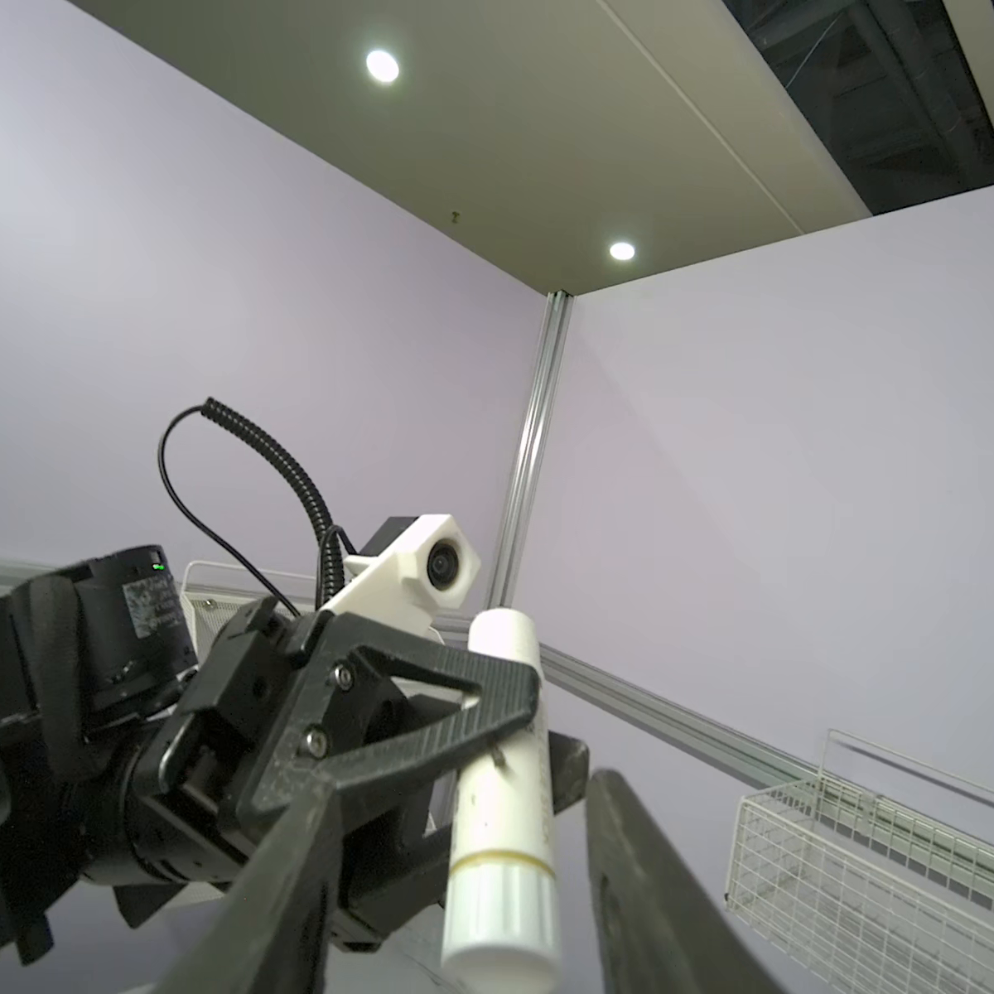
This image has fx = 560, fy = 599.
From the wrist cam's point of view, where is the white cylindrical glue stick relative to the gripper's aim, horizontally and vertically, in cm? Answer in a sentence.
The offset is 0.7cm to the right and 3.4cm down.

At what distance from the camera does the white cylindrical glue stick appear, in cm? Tell me briefly.
Estimated at 10.8cm.

